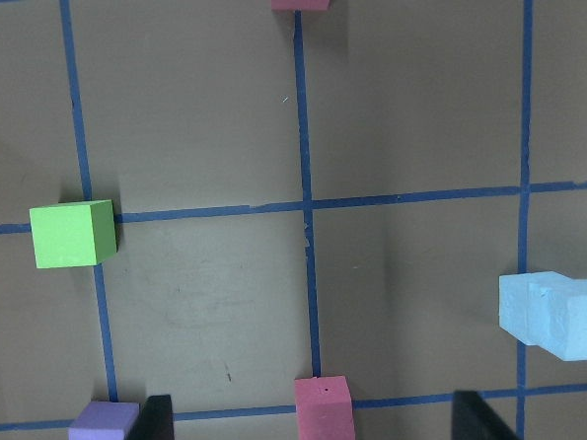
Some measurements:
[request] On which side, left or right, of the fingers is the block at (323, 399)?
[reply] right
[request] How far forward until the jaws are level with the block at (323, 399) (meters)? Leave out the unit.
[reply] 0.324
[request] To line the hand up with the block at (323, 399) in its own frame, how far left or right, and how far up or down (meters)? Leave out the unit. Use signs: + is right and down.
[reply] [0.041, 0.153]
